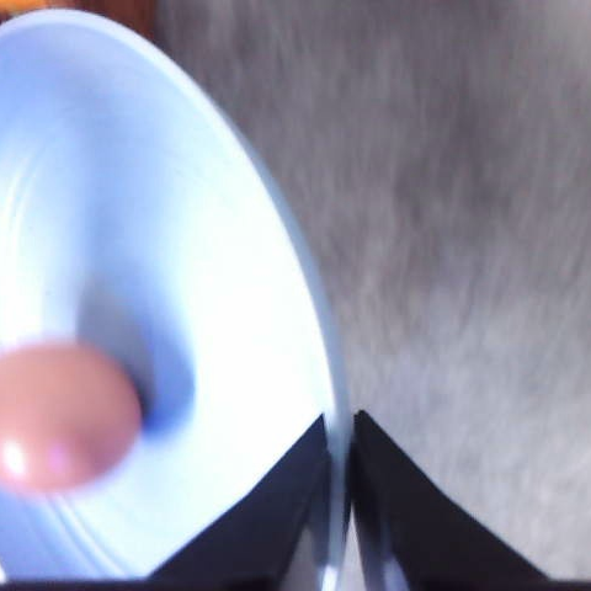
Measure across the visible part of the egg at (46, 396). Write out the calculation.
Physical size ≈ 4.7 cm
Opposite edges: (38, 342), (62, 494)
Apparent size = √((62 - 38)² + (494 - 342)²) = 154 px
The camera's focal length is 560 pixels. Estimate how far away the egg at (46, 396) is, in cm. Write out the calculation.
Depth = focal length × physical size / apparent size = 560 × 4.7 / 154 = 17.1 cm
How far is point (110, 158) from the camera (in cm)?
16.0
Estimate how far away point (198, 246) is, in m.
0.15
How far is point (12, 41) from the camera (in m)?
0.14
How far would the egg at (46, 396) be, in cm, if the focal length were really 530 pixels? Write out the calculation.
Depth = focal length × physical size / apparent size = 530 × 4.7 / 154 = 16.2 cm
